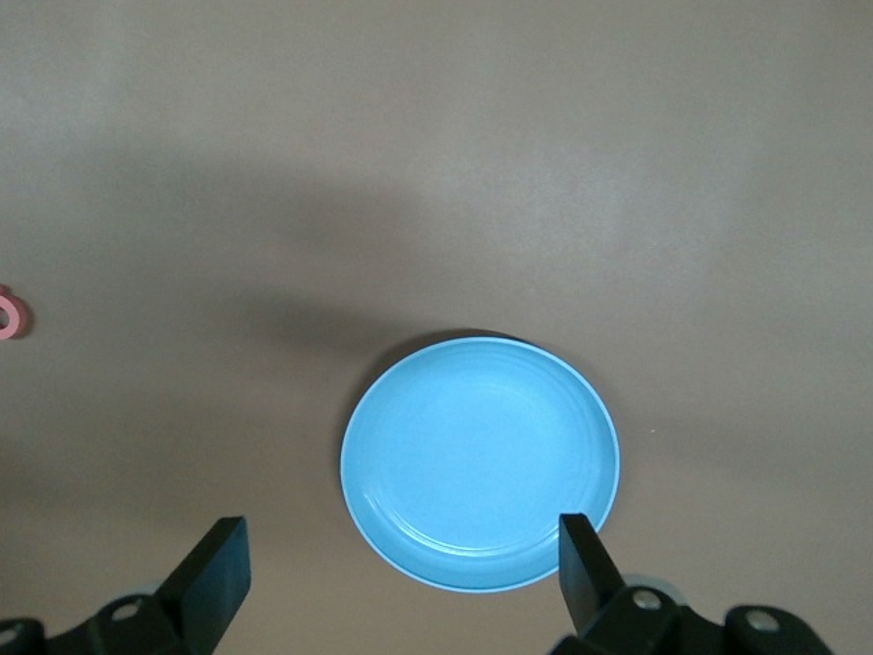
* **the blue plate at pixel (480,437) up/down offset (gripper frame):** down 46 mm
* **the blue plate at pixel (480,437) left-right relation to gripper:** right
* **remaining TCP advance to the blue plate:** 222 mm
